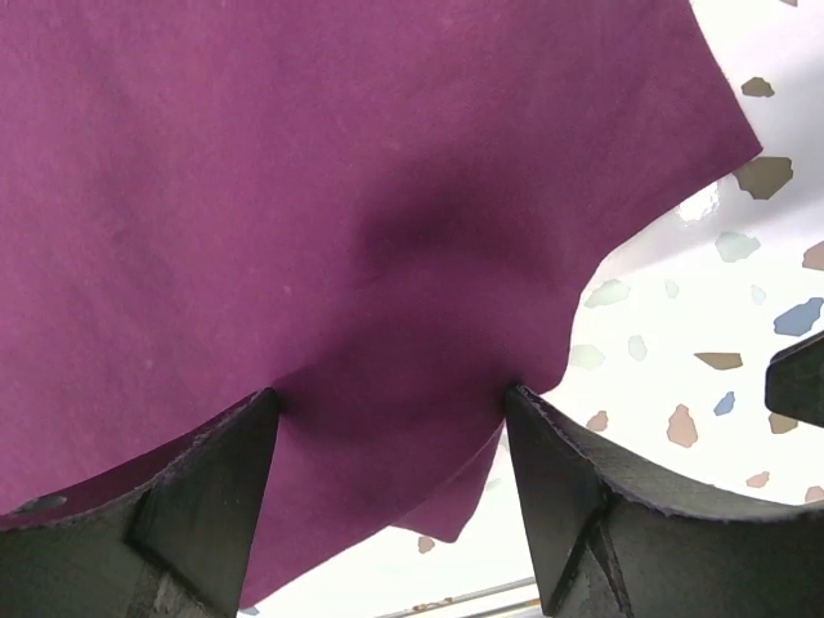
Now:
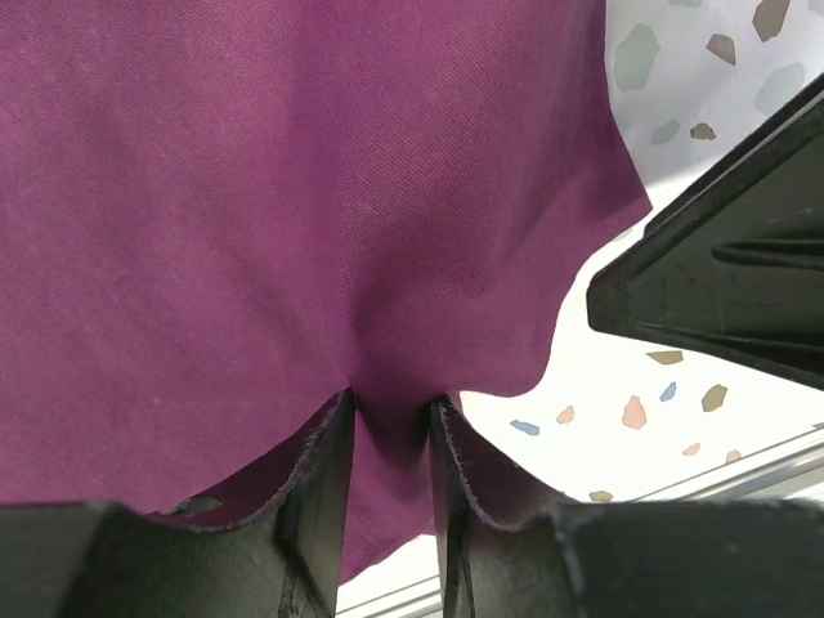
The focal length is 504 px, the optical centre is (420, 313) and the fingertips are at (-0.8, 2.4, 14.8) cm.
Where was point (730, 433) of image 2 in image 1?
[807, 464]
